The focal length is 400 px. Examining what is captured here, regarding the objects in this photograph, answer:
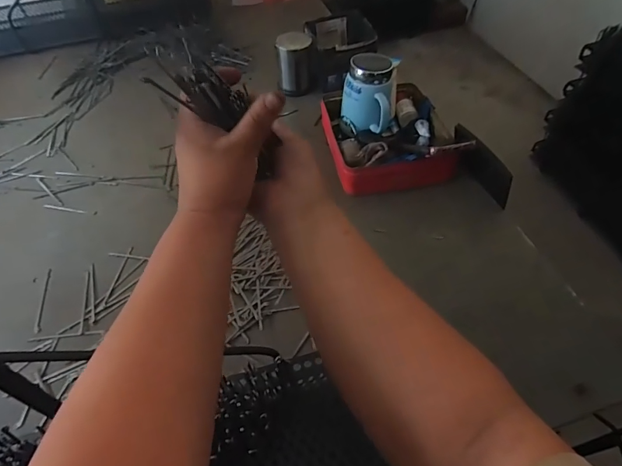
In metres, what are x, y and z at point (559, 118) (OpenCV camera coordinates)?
(0.781, -0.362, 1.270)

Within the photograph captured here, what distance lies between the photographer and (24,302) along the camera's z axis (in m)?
0.56

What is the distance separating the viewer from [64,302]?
22.19 inches

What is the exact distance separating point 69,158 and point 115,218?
0.22 m

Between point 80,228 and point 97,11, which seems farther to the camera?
point 97,11

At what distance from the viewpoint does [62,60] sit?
0.99 meters

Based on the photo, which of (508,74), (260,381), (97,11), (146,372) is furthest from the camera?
(508,74)

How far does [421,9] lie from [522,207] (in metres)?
1.05

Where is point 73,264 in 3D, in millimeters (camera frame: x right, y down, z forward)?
(-371, 48, 606)

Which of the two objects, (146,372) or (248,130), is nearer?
(146,372)

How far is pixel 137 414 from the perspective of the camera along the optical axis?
0.22 metres

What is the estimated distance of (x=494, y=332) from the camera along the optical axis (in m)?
0.55

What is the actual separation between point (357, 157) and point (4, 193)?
651 millimetres

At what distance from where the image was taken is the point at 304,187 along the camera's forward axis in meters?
0.33

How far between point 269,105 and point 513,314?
1.447 feet

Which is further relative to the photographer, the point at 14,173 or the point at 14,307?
the point at 14,173

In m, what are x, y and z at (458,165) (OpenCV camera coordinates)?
(0.239, -0.111, 0.653)

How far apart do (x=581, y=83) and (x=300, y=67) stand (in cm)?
83.0

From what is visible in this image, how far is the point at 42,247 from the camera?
2.052 feet

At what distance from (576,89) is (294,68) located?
862mm

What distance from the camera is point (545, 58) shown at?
155.5 cm

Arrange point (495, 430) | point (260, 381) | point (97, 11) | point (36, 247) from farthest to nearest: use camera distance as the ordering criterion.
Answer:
1. point (97, 11)
2. point (36, 247)
3. point (260, 381)
4. point (495, 430)

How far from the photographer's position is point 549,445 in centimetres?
26.7
